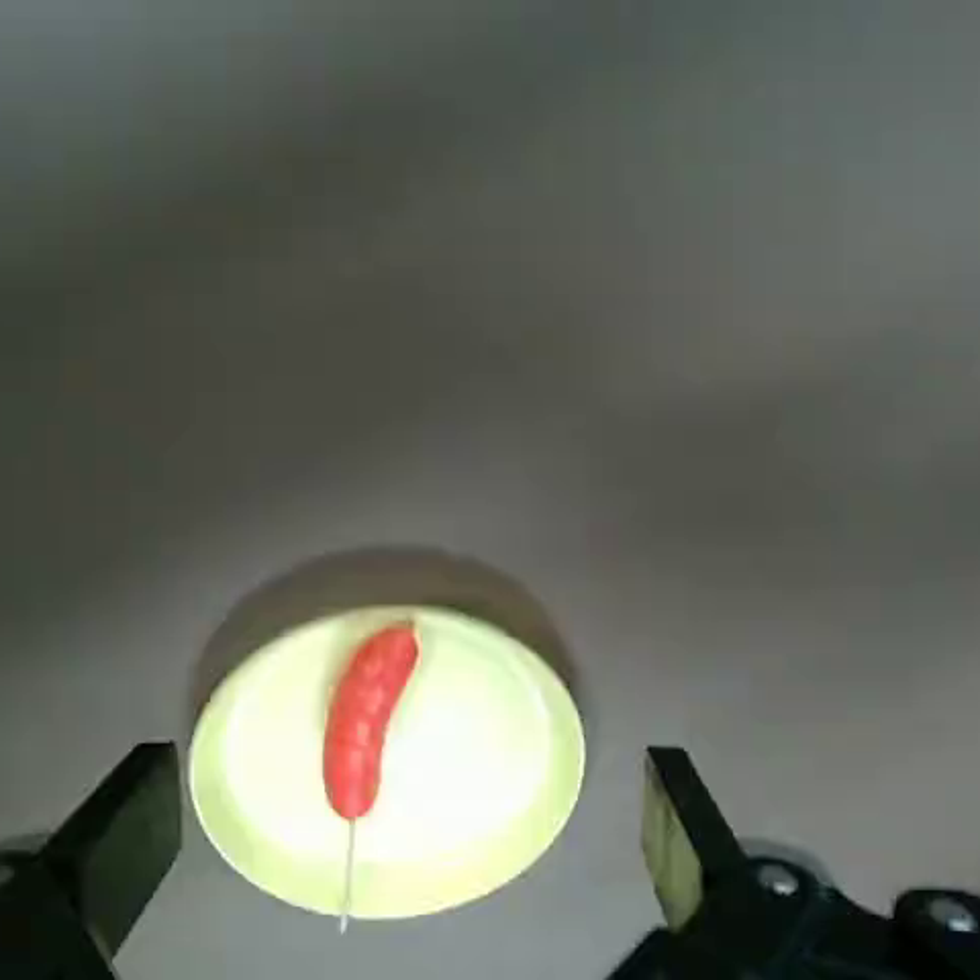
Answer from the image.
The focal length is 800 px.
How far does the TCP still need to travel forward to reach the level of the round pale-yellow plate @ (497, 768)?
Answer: Approximately 240 mm
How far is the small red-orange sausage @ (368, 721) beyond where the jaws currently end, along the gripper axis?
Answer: Approximately 206 mm
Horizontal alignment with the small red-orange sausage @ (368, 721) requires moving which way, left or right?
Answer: Left
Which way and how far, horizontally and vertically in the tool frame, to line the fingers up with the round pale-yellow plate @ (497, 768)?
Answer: 24 mm to the right, then 119 mm down
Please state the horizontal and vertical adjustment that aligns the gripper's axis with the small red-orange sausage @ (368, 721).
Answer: 38 mm to the left, then 79 mm down
